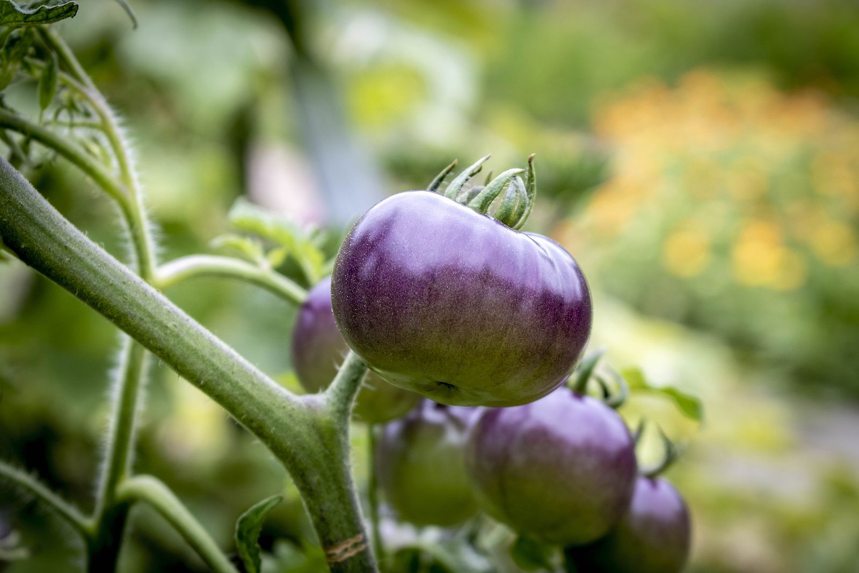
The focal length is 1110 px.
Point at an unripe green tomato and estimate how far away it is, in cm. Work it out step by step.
Position in the image: (332, 352)
Endpoints: (299, 309), (392, 419)
Size in the image = sqrt((392 - 299)^2 + (419 - 309)^2) = 144 px
Real size ≈ 3.9 cm
Distance from the camera = focal length * real size / size in the image = 1110 * 3.9 / 144 = 30.1 cm
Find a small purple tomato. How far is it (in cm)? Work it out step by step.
Position in the image: (458, 302)
Endpoints: (337, 258), (582, 348)
Size in the image = sqrt((582 - 337)^2 + (348 - 258)^2) = 261 px
Real size ≈ 5.6 cm
Distance from the camera = focal length * real size / size in the image = 1110 * 5.6 / 261 = 23.8 cm
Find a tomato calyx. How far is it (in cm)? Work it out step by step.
Position in the image: (492, 190)
Endpoints: (432, 181), (534, 197)
Size in the image = sqrt((534 - 432)^2 + (197 - 181)^2) = 103 px
Real size ≈ 2.3 cm
Distance from the camera = focal length * real size / size in the image = 1110 * 2.3 / 103 = 24.8 cm
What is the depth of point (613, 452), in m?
0.293
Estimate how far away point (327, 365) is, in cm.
30.3
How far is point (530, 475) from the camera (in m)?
0.294
